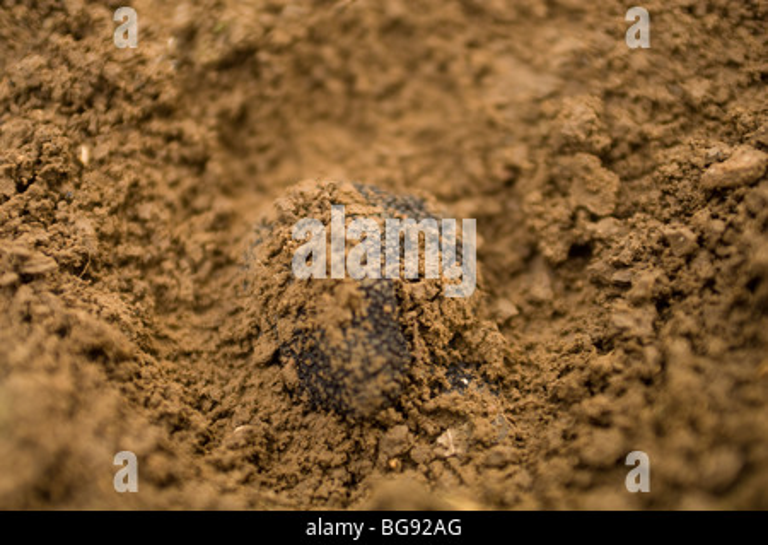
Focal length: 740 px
measured depth of the buried truffle seen at 359,315: 4.5 inches.
less depth (point 673,398 vs point 137,308): Point 673,398.
point 17,105 range from camera: 5.4 inches.
depth of point 497,4: 6.4 inches.
d(point 17,105, the buried truffle seen at 359,315): 3.0 inches.
range point 673,398 to point 137,308: 3.5 inches.
